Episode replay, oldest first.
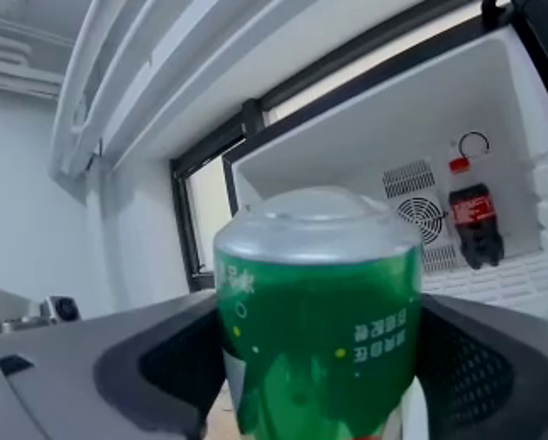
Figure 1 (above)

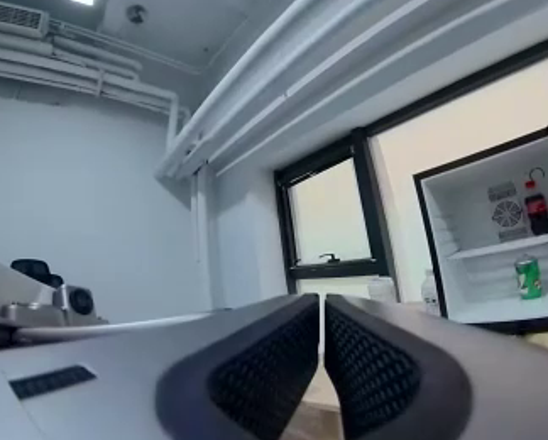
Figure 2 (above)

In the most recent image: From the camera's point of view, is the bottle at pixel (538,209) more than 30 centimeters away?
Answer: yes
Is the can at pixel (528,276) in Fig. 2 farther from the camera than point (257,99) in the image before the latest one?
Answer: no
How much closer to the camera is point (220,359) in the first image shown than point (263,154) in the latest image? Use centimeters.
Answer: 188.6 centimeters
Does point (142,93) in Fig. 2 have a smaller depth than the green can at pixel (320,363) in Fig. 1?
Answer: no
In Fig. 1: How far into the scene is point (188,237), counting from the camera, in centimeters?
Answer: 181.7 centimeters
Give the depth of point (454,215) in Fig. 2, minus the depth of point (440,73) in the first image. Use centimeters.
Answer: 54.1 centimeters
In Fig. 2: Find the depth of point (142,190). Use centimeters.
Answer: 246.5 centimeters
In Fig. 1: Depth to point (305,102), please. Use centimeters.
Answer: 110.8 centimeters
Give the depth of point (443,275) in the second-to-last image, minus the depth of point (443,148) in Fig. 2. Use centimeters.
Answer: -81.4 centimeters
